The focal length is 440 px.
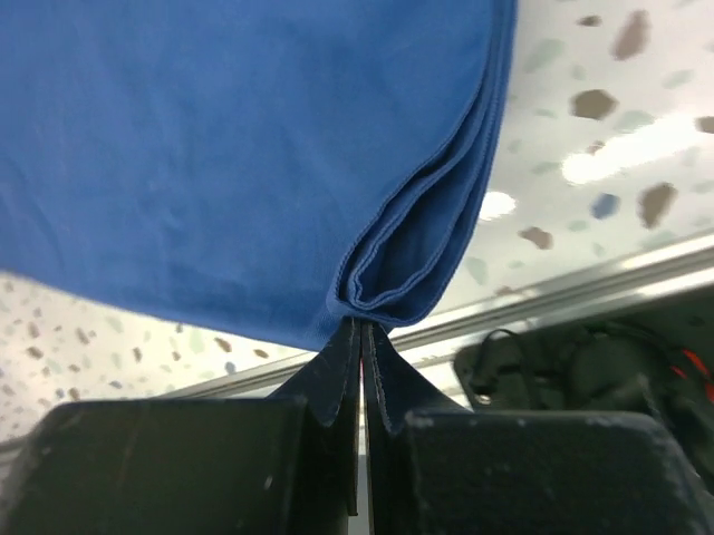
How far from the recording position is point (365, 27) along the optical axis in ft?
0.782

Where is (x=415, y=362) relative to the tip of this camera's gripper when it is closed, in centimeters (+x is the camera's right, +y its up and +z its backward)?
(3.9, -5.0, -18.8)

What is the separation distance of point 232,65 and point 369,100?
0.301 feet

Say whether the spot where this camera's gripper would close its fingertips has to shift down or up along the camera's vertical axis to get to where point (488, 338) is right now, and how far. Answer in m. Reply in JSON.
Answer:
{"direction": "down", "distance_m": 0.027}

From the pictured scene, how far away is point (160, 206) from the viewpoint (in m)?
0.325

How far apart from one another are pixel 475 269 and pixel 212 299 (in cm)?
19.3

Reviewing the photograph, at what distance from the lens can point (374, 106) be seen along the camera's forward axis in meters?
0.252

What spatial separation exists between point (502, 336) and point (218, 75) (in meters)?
0.254

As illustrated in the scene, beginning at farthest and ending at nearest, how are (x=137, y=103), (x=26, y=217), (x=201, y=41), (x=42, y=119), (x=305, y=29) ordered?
(x=26, y=217), (x=42, y=119), (x=137, y=103), (x=201, y=41), (x=305, y=29)

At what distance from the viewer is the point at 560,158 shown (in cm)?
25.0

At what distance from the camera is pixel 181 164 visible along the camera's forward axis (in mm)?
308

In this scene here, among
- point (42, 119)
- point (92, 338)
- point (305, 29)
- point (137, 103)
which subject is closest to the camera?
point (305, 29)

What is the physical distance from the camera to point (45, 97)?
33.0 cm

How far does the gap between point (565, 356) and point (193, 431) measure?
0.925 ft

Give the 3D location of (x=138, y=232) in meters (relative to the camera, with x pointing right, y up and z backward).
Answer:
(-0.177, 0.033, -0.339)

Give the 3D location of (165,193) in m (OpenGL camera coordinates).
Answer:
(-0.147, 0.060, -0.320)

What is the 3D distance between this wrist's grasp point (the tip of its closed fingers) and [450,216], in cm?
8.3

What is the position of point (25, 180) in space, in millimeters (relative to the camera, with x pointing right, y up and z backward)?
(-288, 80, -367)

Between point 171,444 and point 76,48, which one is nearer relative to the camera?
point 171,444

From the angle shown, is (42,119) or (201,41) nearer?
(201,41)

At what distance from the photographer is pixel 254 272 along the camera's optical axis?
0.309m

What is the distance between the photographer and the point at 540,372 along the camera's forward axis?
29.9cm

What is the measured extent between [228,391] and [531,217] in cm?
31.4

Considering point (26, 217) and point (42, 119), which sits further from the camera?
point (26, 217)

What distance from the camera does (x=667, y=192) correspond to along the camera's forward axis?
0.789 feet

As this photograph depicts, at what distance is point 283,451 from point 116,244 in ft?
1.230

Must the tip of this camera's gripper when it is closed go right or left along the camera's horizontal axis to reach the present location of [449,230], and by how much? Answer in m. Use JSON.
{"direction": "right", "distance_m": 0.040}
